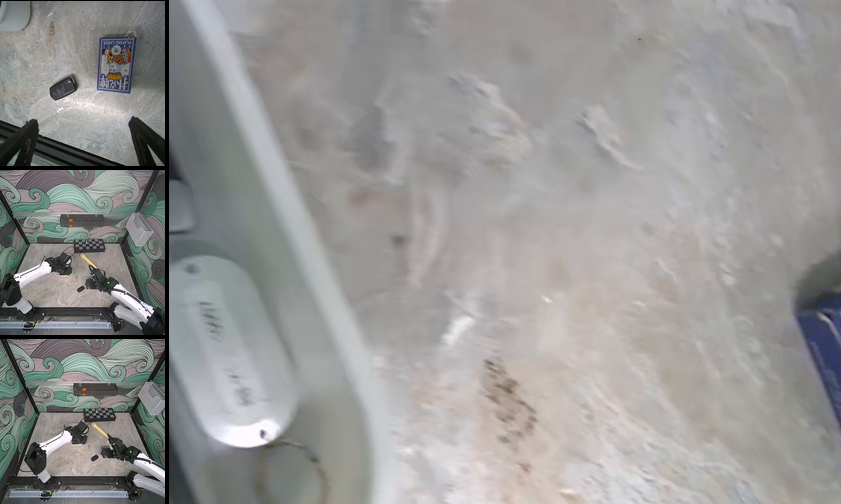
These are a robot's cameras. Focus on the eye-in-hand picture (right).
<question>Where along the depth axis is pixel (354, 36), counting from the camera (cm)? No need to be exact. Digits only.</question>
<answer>22</answer>
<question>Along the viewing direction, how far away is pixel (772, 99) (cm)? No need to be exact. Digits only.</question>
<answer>26</answer>
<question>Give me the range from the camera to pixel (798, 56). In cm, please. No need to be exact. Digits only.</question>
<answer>26</answer>
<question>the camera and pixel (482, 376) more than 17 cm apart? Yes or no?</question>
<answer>Yes.</answer>
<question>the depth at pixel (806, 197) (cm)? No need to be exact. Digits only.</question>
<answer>26</answer>
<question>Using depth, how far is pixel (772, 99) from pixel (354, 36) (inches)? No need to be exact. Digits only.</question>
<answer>6</answer>
